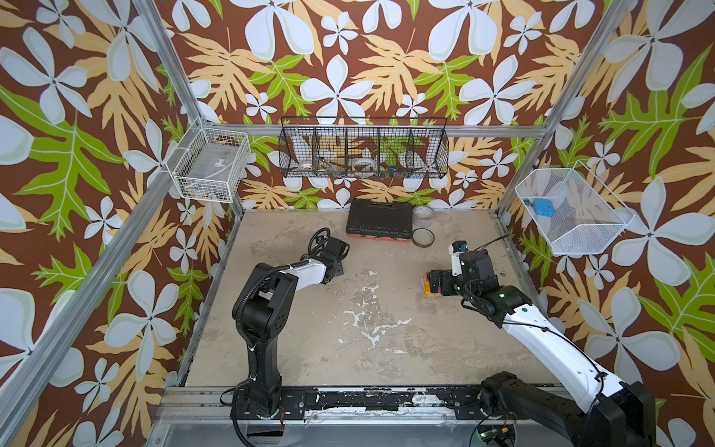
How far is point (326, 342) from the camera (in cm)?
87.1
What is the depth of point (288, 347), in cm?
87.4
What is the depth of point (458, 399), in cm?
76.3
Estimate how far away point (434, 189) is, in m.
1.181
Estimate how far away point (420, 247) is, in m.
1.105
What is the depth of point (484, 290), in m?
0.608
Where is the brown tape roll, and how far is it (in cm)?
(421, 237), 112.3 cm
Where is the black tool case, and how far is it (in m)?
(393, 221), 1.137 m
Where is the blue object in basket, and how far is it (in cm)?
(541, 206), 87.5 cm
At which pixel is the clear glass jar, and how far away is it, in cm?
(422, 216), 120.7 cm
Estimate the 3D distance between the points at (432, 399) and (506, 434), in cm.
20.7
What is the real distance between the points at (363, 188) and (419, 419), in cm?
84.0
